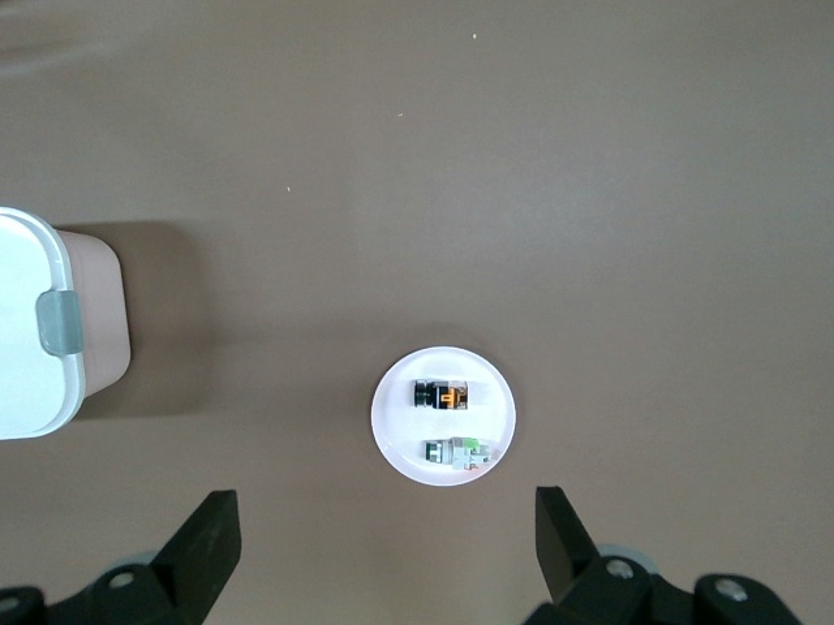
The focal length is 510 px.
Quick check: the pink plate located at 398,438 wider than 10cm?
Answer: Yep
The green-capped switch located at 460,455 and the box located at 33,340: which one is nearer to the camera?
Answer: The box
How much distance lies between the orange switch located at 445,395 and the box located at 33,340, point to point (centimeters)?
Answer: 44.5cm
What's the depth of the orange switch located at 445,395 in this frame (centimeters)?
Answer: 62.8cm
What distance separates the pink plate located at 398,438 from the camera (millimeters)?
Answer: 660mm
